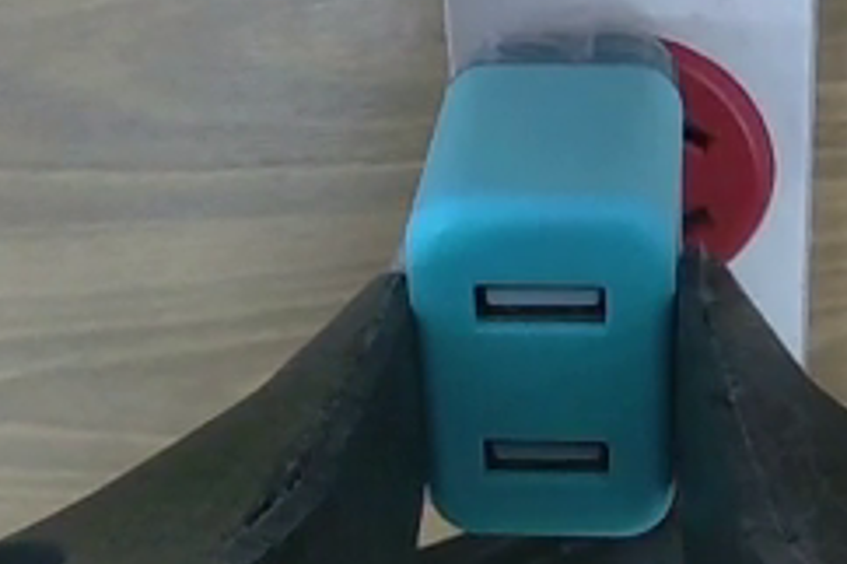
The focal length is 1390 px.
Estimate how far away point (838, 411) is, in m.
0.10
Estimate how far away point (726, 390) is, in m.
0.11
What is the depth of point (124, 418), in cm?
26.4
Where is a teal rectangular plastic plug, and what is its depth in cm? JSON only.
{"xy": [544, 271], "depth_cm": 12.9}
